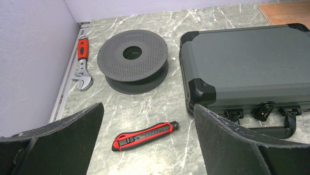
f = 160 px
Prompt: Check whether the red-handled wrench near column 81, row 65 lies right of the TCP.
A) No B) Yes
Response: A)

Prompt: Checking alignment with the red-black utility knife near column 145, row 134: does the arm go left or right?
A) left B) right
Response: A)

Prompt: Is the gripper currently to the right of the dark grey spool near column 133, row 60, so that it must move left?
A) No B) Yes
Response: B)

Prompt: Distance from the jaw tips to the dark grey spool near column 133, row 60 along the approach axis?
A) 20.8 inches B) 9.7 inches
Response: B)

